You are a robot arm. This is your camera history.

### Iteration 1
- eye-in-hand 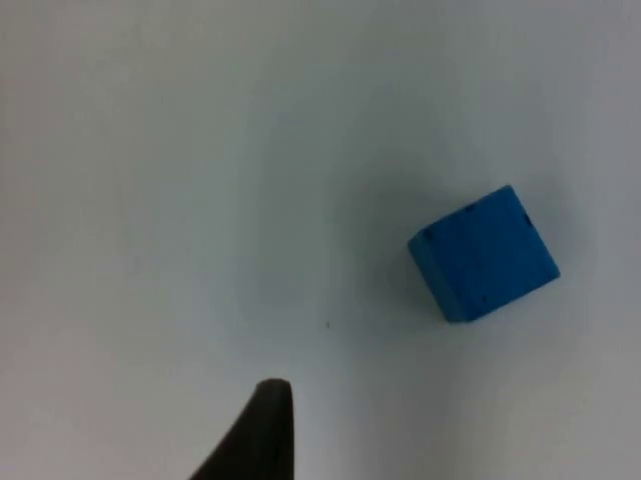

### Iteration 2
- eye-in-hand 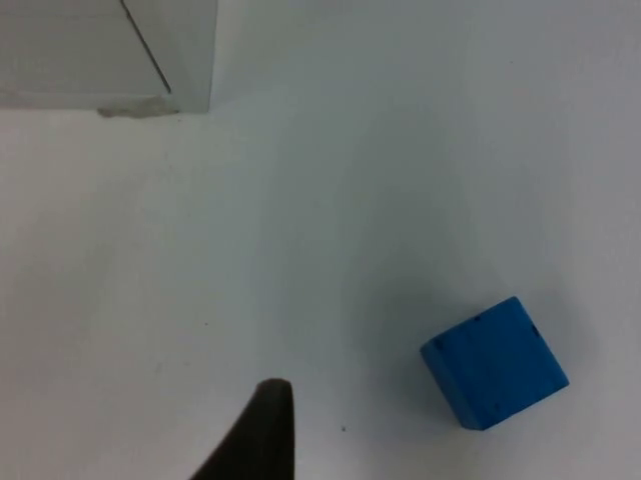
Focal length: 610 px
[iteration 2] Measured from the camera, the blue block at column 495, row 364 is 11.9 in away.
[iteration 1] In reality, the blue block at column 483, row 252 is 2.5 in wide.
